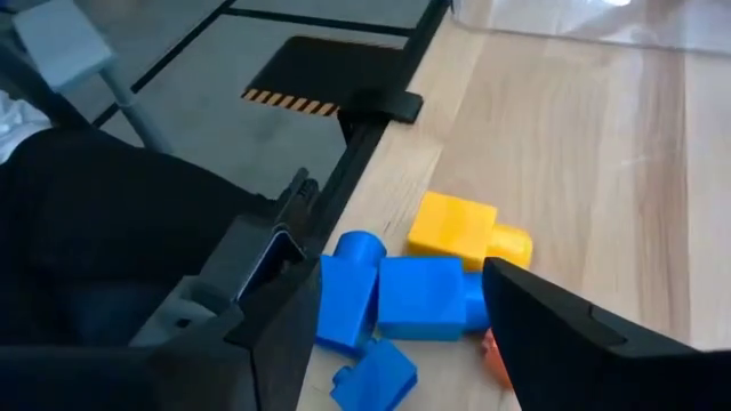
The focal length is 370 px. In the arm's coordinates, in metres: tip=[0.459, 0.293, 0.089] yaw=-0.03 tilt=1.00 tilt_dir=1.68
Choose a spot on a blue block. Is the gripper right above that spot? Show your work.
Blue block: at (420, 297)
Going straight down, the gripper lands at: (422, 337)
Gap right in the image ≈ 0.001 m
Gap up in the image ≈ 0.014 m
Image right, in the arm's axes = (cos(yaw), sin(yaw)) = (cos(-0.03), sin(-0.03)) = (1.000, -0.030)
Image up, in the arm's axes = (-sin(yaw), cos(yaw)) = (0.030, 1.000)
Move = gap right * image right + gap up * image up = 0.001 * (1.000, -0.030) + 0.014 * (0.030, 1.000) = (0.001, 0.014) m
Goal = tip + move = (0.459, 0.293) + (0.001, 0.014) = (0.460, 0.307) m
Length of the move = sqrt(0.001^2 + 0.014^2) = 0.014 m
Lined up (within 0.02 m)? 0.014 < 0.02, so yes
